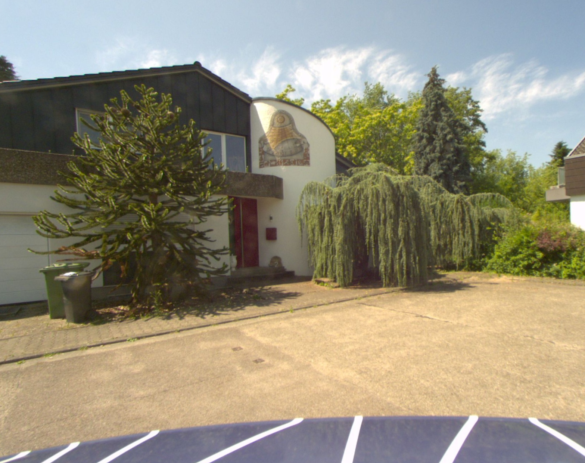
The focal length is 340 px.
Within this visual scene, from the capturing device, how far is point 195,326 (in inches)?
270

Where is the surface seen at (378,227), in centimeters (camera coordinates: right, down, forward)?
(235, -11, 878)

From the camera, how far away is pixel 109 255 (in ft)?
27.7

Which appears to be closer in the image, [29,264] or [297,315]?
[297,315]

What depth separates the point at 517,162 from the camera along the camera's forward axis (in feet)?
167

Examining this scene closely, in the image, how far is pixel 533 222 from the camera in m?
11.1

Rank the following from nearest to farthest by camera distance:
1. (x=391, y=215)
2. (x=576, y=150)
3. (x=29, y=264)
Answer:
(x=391, y=215) → (x=29, y=264) → (x=576, y=150)

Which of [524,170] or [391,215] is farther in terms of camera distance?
[524,170]

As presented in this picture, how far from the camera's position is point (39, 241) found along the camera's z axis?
9276mm

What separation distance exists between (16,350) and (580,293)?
35.2ft

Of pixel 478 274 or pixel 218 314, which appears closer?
pixel 218 314

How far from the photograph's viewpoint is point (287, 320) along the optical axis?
6984 mm

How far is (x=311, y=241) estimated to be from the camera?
11096 mm

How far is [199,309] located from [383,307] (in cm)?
439

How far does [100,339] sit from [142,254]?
2553 millimetres

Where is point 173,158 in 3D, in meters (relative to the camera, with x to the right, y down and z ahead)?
(-2.51, -1.61, 8.37)

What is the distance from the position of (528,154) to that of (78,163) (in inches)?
2412

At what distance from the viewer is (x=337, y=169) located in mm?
15386

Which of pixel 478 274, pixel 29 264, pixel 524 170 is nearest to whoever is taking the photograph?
pixel 29 264

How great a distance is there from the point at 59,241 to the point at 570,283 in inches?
486

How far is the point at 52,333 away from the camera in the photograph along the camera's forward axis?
7.19 meters

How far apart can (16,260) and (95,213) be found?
266 centimetres

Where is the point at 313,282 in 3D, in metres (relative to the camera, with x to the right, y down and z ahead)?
(0.75, 1.57, 10.41)
